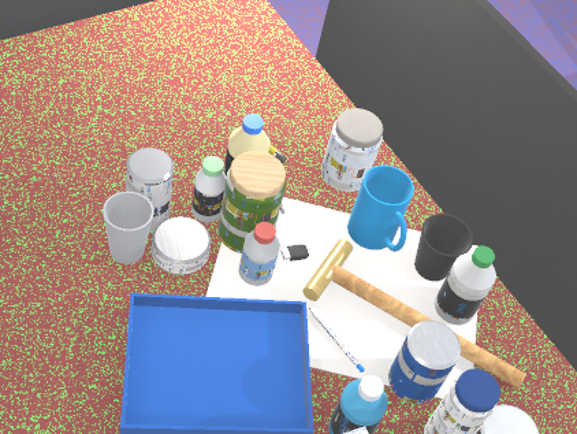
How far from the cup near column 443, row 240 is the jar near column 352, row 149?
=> 0.20 m
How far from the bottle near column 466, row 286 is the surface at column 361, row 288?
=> 0.16 m
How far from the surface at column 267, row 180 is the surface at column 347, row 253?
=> 0.19 m
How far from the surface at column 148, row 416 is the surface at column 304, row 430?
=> 0.20 m
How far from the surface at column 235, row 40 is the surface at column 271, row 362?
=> 0.66 m
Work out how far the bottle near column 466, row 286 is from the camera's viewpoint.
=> 1.28 m
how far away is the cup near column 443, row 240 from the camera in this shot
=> 1.40 m
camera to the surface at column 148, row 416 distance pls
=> 1.19 m
